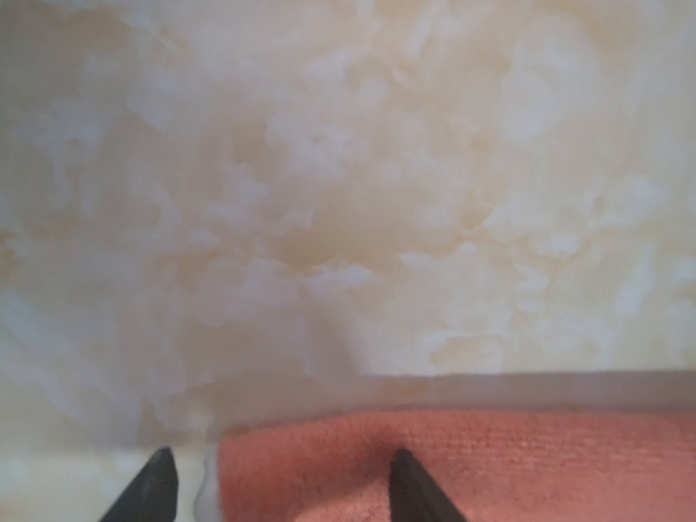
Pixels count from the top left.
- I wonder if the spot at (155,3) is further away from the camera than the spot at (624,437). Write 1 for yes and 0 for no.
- 0
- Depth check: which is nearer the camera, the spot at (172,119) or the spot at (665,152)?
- the spot at (172,119)
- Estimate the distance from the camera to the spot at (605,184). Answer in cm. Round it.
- 11 centimeters
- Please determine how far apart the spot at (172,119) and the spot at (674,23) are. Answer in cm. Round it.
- 12 centimeters
